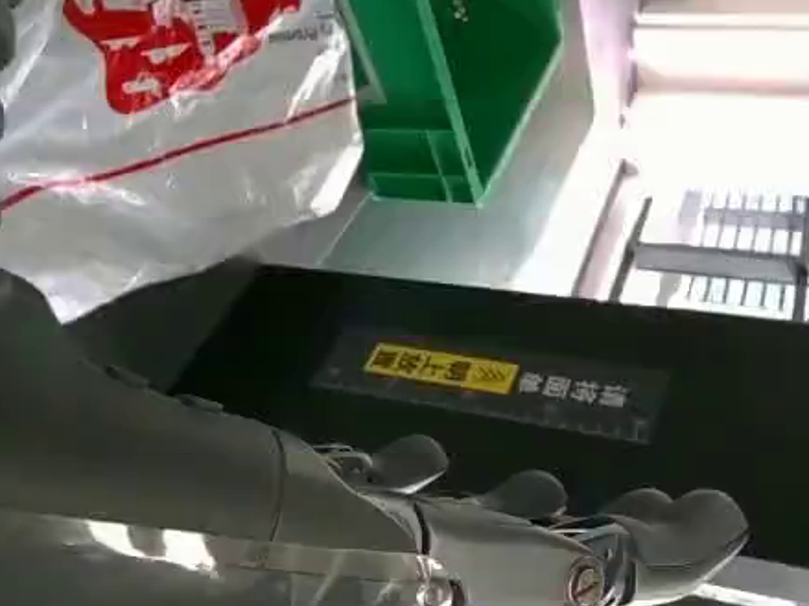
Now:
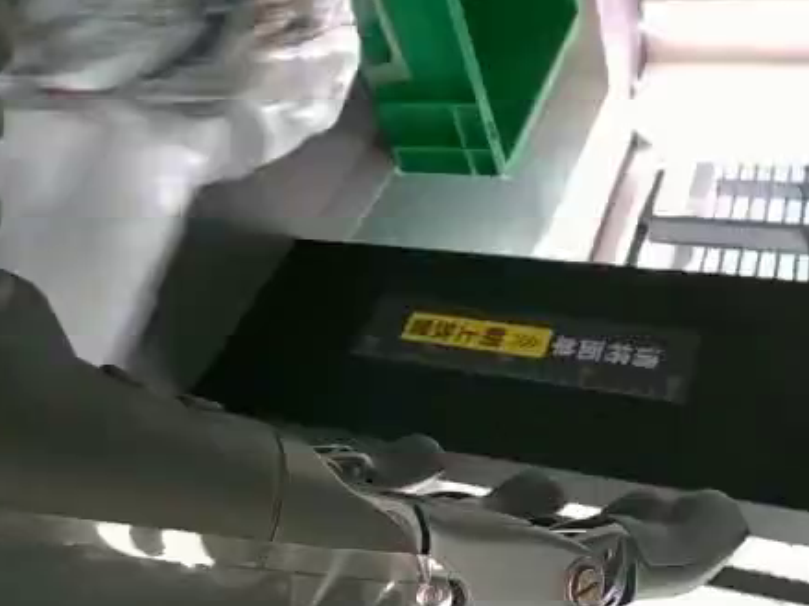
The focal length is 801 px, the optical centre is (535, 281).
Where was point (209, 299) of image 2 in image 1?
[167, 325]
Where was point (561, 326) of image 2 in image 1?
[527, 362]
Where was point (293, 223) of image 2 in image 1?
[260, 249]
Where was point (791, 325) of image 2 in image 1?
[764, 364]
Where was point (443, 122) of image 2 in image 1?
[417, 148]
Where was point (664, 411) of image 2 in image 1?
[629, 453]
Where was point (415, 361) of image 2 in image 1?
[377, 395]
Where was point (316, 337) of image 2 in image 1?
[276, 367]
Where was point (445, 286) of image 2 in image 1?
[411, 317]
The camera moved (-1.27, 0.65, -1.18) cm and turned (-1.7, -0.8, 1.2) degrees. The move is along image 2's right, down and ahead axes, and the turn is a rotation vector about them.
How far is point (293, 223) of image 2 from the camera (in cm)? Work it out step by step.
Same point in image 1: (260, 249)
Lens distortion: small
Without the rotation = (260, 249) rotated by (1.7, 0.8, -1.2) degrees = (271, 231)
Shift in x = 271 - 293 = -22 px
Pixels from centre = 271 - 535 = -264 px
Depth = (focal length × move right - pixels from centre × move ahead) / shift = (801 × (-1.27) - (-264) × (-1.18)) / (-22) = (-1017.27 - 311.52) / (-22) = -1328.79 / (-22) = 60.4 cm
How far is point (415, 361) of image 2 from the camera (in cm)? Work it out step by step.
Same point in image 1: (377, 395)
Lens distortion: small
Without the rotation = (377, 395) rotated by (1.7, 0.8, -1.2) degrees = (391, 374)
Shift in x = 391 - 415 = -24 px
Pixels from centre = 391 - 535 = -144 px
Depth = (focal length × move right - pixels from centre × move ahead) / shift = (801 × (-1.27) - (-144) × (-1.18)) / (-24) = (-1017.27 - 169.92) / (-24) = -1187.19 / (-24) = 49.5 cm
